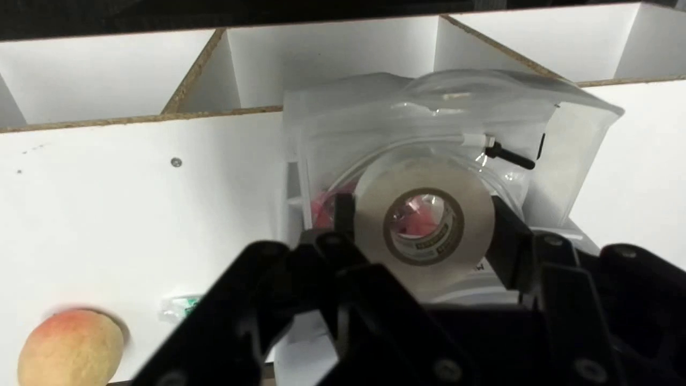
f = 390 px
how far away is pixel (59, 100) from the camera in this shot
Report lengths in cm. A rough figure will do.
55 centimetres.
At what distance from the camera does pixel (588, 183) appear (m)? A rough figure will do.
0.35 metres.
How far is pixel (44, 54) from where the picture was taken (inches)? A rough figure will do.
20 inches.
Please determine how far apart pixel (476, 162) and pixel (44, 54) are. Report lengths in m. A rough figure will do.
0.57 metres.
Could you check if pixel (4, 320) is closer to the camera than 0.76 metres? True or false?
True.
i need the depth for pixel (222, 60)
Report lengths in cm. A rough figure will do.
47 centimetres.
